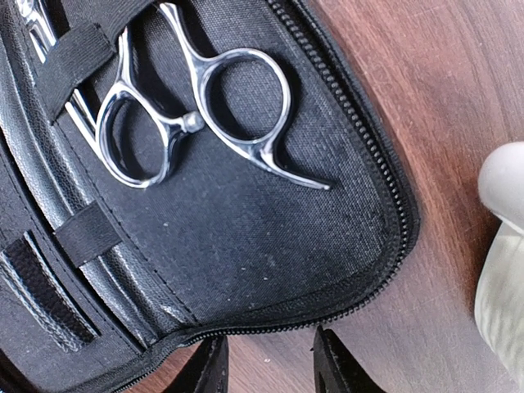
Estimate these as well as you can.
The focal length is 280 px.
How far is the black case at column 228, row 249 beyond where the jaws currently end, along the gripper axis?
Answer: 6mm.
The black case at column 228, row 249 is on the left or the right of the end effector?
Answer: Left.
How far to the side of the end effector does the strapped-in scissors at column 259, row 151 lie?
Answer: 3mm to the left.
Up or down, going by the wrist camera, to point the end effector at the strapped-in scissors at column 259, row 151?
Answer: Up.
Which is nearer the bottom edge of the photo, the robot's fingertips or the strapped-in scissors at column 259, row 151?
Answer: The robot's fingertips.
